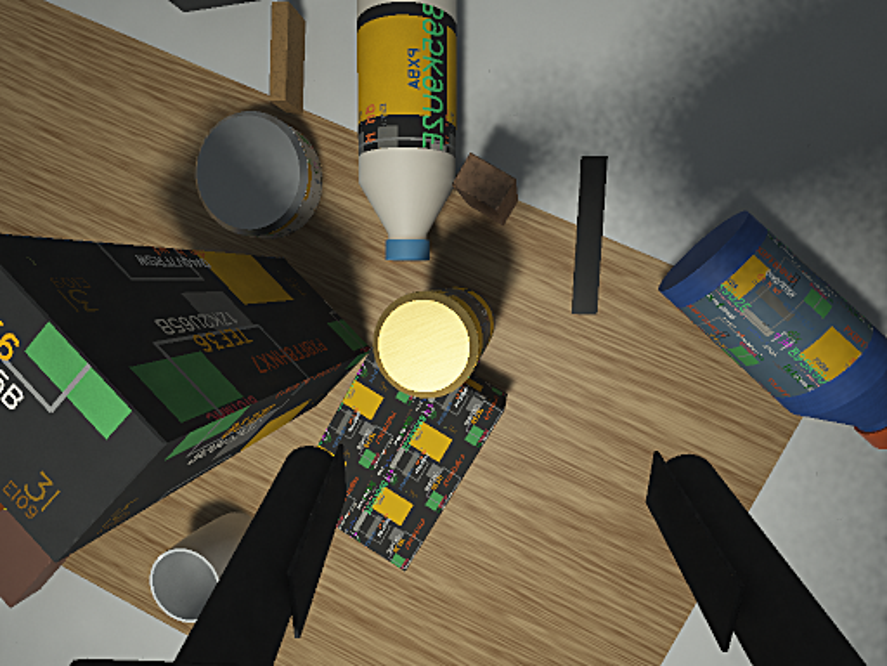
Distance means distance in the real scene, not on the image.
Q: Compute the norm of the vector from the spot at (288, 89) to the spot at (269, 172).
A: about 0.06 meters
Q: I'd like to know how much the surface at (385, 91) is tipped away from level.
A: about 12°
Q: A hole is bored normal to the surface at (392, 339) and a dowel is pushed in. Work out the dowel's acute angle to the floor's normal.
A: about 0°
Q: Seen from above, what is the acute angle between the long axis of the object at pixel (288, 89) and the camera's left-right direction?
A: about 86°
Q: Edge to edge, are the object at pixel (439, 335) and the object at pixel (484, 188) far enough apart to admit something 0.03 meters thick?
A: yes
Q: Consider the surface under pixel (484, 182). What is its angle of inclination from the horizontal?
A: about 0°
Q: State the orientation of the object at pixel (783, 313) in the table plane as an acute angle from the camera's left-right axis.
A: about 43°
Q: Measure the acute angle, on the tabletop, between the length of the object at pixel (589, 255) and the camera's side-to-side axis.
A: about 88°
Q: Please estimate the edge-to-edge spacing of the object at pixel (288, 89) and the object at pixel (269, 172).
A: about 0.01 meters
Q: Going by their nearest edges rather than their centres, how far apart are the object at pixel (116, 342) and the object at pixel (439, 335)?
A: about 0.04 meters
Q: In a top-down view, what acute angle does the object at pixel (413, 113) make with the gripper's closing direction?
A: about 89°
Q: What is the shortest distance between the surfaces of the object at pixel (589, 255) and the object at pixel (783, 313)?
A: about 0.04 meters
